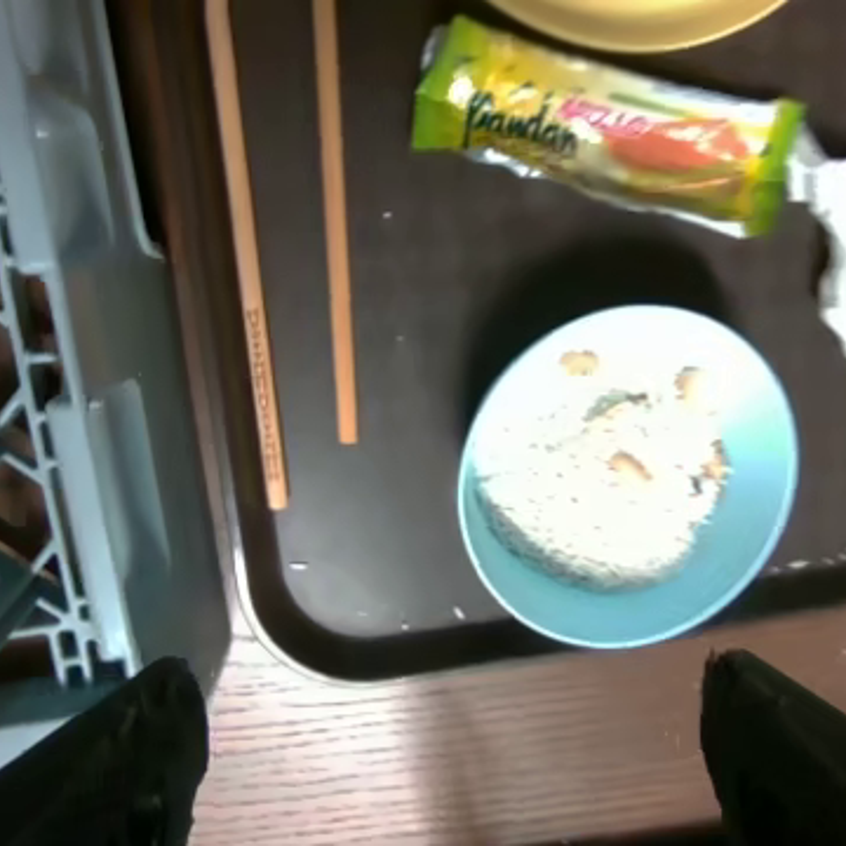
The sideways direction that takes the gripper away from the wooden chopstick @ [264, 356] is right.
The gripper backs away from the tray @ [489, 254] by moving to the left.
